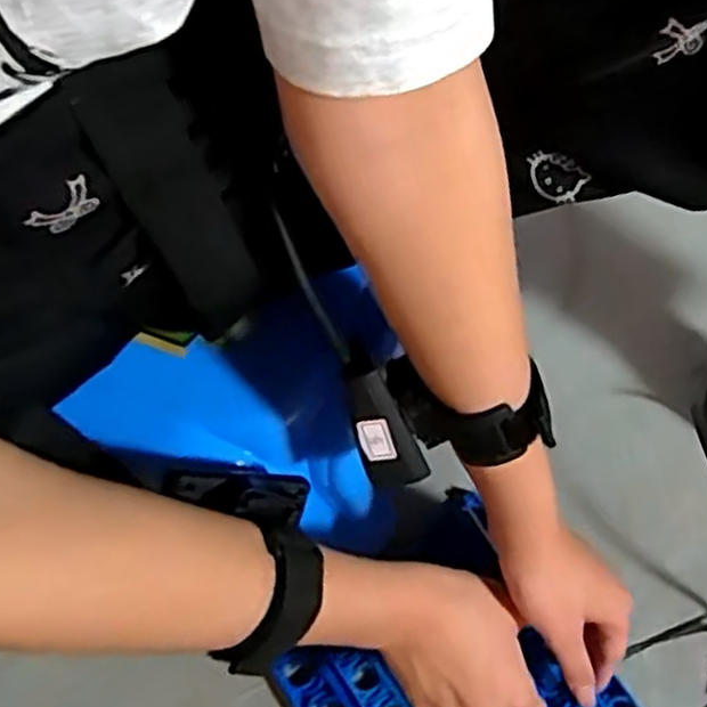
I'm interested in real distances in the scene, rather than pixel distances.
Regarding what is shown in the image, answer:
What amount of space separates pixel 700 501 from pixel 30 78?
0.506 m

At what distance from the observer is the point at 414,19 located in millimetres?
255

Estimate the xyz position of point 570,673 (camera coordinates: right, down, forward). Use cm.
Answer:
(12.2, 17.8, 47.2)

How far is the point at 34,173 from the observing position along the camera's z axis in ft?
1.083

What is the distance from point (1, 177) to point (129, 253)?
0.057 meters

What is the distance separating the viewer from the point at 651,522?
0.594 metres

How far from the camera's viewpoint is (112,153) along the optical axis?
331mm

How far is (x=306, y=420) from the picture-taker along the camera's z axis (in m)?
0.471

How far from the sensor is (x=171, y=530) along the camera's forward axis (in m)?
0.344

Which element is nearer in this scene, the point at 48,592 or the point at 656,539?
the point at 48,592

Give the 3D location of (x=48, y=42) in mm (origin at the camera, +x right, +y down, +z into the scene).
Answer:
(-83, -87, 252)

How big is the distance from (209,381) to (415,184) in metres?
0.219

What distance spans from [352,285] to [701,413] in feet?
0.987

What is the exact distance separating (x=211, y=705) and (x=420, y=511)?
188mm

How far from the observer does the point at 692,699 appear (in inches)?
22.09

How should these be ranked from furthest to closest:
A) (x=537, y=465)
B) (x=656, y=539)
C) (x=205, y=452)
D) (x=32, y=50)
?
(x=656, y=539)
(x=205, y=452)
(x=537, y=465)
(x=32, y=50)

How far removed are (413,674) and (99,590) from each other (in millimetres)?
210

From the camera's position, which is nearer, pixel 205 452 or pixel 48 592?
pixel 48 592

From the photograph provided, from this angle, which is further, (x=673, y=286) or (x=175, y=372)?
(x=673, y=286)

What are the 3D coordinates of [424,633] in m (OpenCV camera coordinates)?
(0.038, 0.143, 0.445)

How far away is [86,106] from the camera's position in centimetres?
31.9

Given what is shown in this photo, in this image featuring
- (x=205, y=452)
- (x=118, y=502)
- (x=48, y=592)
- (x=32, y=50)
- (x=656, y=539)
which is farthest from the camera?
(x=656, y=539)

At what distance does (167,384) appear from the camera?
1.595ft
